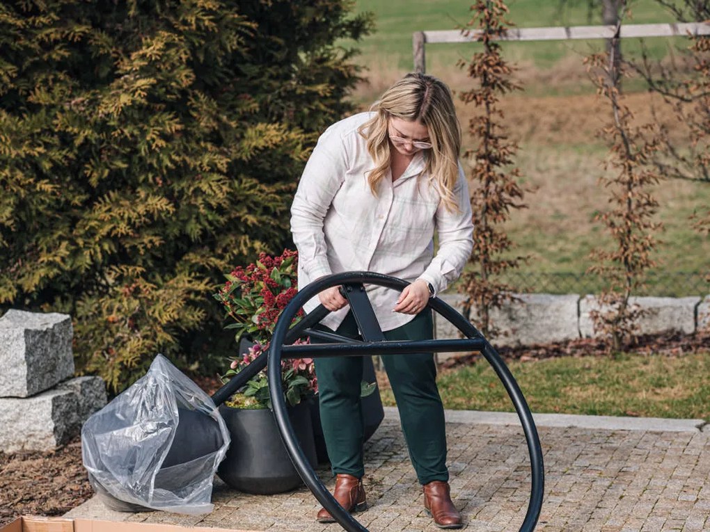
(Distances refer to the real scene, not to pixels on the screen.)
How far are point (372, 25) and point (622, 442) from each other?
127 inches

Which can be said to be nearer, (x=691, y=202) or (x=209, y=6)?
(x=209, y=6)

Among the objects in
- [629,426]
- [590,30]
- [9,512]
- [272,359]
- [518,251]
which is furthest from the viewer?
[518,251]

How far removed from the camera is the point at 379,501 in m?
4.14

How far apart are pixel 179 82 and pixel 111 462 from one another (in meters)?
2.50

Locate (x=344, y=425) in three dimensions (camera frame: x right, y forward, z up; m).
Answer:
(-0.04, 3.90, -0.62)

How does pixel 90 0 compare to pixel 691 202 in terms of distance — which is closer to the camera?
pixel 90 0

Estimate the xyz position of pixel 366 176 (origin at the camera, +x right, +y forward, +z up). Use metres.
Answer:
(0.04, 3.71, 0.33)

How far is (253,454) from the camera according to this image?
162 inches

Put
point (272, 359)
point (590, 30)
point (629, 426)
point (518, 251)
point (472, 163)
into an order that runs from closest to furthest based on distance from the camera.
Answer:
point (272, 359)
point (629, 426)
point (590, 30)
point (518, 251)
point (472, 163)

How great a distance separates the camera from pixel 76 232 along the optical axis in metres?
5.58

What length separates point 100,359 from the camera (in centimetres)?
562

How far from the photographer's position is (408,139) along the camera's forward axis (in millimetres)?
3578

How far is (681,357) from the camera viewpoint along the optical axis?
6547 millimetres

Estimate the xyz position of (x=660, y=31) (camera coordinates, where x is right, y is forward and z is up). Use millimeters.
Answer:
(1900, 6301, 1460)

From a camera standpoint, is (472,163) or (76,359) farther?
(472,163)

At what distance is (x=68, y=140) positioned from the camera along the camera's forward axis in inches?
221

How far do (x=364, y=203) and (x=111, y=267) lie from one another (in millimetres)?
2471

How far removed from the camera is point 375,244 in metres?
3.77

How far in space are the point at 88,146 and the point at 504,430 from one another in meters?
2.75

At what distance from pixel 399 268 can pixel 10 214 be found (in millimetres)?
2567

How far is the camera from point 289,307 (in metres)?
3.34

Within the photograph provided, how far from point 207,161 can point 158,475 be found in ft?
7.45
